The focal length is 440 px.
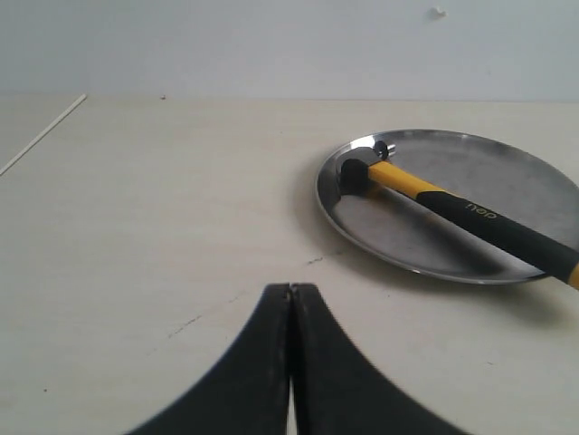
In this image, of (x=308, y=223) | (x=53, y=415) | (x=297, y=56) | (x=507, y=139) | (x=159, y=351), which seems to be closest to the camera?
(x=53, y=415)

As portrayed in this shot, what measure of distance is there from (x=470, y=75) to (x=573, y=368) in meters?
0.468

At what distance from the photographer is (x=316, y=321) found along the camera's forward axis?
0.307ft

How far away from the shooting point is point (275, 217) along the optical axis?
42.5cm

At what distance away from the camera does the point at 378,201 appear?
441mm

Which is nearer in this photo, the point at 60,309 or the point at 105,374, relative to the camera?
the point at 105,374

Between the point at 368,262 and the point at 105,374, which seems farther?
the point at 368,262

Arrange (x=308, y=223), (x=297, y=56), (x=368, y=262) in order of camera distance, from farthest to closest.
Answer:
(x=297, y=56), (x=308, y=223), (x=368, y=262)

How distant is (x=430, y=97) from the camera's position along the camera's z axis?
670 mm

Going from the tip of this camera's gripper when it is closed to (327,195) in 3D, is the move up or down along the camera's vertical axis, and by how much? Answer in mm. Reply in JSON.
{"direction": "up", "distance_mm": 34}

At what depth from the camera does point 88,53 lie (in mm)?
657

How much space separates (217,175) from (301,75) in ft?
0.816

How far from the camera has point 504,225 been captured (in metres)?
0.342

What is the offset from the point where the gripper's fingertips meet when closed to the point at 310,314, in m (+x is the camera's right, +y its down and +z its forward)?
(0.003, -0.006, -0.023)

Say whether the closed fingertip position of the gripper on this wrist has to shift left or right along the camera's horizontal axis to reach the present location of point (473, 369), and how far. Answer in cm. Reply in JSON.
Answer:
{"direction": "right", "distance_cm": 11.6}

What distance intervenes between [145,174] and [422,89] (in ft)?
1.372

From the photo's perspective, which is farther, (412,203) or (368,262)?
(412,203)

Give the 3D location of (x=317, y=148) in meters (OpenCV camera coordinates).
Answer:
(0.037, -0.061, 0.548)

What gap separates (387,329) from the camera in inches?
12.27

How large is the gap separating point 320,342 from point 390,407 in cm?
2.3

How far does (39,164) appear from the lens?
0.517 meters

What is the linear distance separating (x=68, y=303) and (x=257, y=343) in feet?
0.991

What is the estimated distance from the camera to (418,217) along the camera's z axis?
41.9 centimetres

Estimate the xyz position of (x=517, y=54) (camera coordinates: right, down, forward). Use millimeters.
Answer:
(318, -198, 626)

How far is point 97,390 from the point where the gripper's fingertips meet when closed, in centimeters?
21.4

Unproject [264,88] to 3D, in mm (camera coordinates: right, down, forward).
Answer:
(-36, -165, 675)

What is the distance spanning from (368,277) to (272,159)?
218mm
